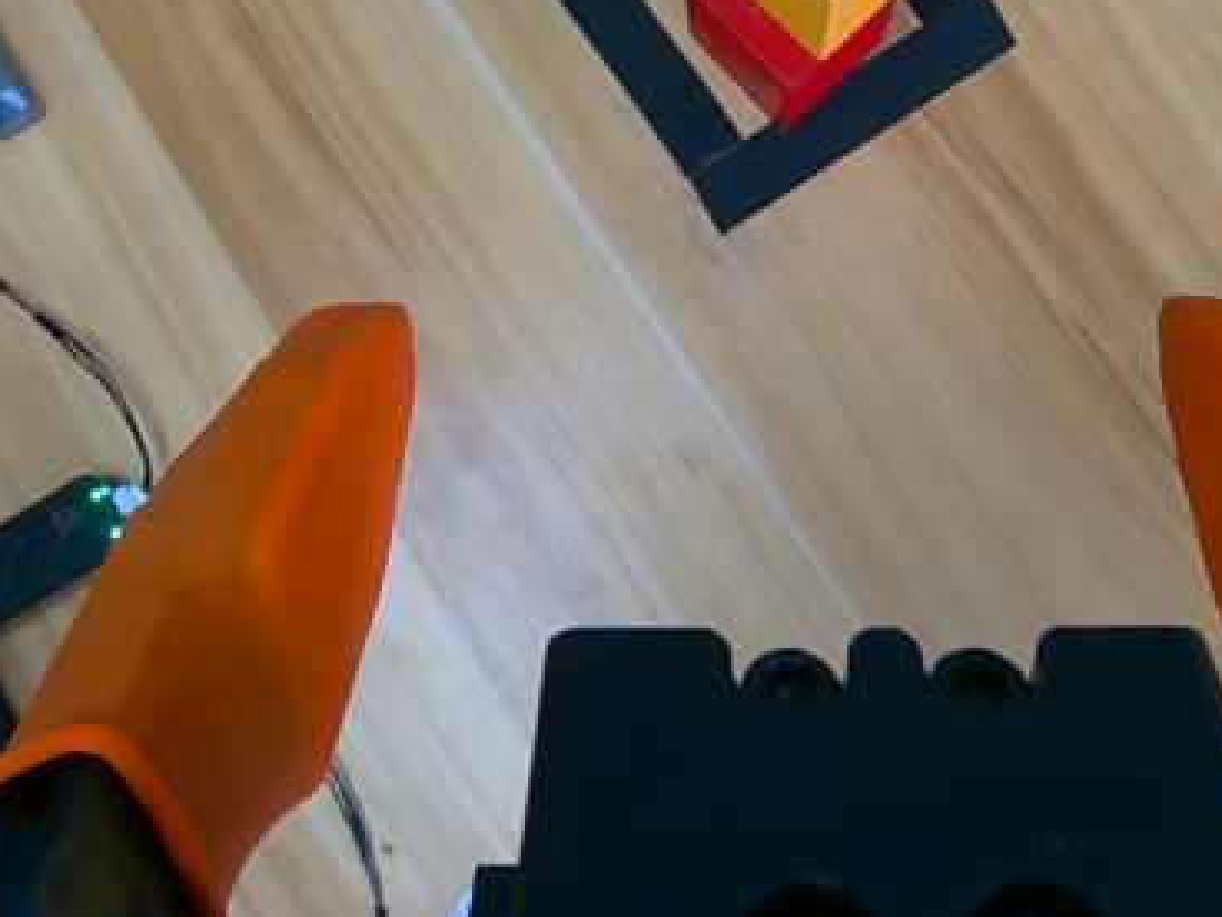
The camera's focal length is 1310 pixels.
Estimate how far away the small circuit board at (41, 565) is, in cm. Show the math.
Real span ≈ 2.5 cm
Endpoints: (12, 516), (58, 593)
Apparent span = √((58 - 12)² + (593 - 516)²) = 90 px
Depth = focal length × real span / apparent span = 1310 × 2.5 / 90 = 36.4 cm
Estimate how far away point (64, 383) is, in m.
0.36
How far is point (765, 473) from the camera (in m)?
0.36
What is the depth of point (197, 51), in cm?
37.6
